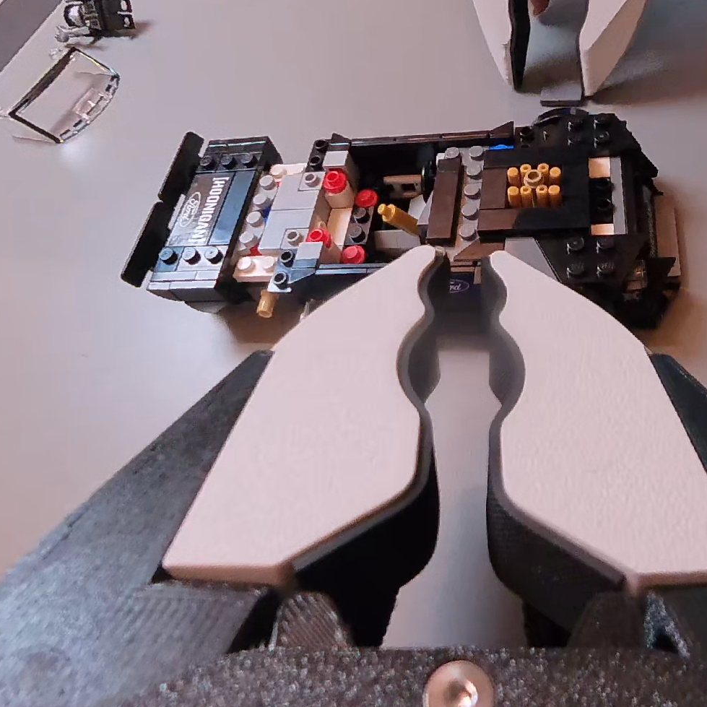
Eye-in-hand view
[INFO] pixel [596, 542] distance from lens: 0.064 metres
[INFO] pixel [630, 445] distance from lens: 0.074 metres
[INFO] pixel [101, 132] distance from lens: 0.294 metres
[INFO] pixel [437, 395] distance from lens: 0.177 metres
